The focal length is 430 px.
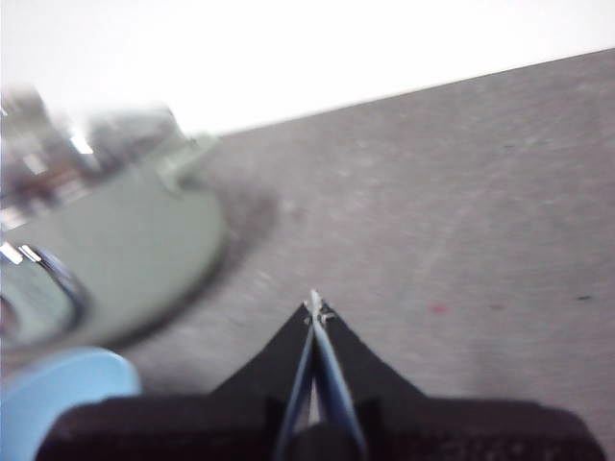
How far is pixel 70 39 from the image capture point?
754mm

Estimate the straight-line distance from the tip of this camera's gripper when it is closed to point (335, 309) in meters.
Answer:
0.201

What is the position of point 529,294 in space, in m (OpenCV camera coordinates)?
(0.143, 0.044, 0.290)

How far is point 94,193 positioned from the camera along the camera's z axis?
1.002 feet

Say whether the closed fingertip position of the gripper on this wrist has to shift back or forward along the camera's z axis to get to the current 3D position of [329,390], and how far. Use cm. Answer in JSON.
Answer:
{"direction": "back", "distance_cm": 3.8}

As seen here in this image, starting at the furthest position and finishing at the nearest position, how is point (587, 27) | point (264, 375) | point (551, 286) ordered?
point (587, 27) > point (551, 286) > point (264, 375)

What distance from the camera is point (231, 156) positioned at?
711 mm

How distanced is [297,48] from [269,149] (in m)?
0.175

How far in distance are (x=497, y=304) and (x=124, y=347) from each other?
29.2 cm

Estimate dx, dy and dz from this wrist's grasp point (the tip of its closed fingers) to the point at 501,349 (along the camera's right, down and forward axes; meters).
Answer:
(0.112, 0.046, 0.127)

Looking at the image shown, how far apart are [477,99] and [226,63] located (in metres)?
0.411

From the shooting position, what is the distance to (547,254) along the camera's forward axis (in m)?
0.317

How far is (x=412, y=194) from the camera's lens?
1.452ft

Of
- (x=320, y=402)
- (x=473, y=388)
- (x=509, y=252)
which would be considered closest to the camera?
(x=320, y=402)

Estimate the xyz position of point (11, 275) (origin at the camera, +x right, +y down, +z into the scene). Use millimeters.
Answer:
(-205, 31, 293)

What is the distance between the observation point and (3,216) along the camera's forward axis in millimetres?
287

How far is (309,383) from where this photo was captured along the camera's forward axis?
0.112 meters

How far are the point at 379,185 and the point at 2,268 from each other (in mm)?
346

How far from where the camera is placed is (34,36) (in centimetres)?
75.9

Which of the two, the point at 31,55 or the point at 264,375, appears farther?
the point at 31,55

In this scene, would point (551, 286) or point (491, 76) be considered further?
point (491, 76)

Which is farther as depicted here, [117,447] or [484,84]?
[484,84]

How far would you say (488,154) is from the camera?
1.543ft

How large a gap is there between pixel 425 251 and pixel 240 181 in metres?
0.325

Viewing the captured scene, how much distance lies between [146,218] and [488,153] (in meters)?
0.355

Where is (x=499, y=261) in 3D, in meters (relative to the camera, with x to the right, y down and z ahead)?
(0.137, 0.024, 0.324)

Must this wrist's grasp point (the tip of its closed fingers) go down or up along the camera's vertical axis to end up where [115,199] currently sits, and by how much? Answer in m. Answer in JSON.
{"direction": "up", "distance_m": 0.047}
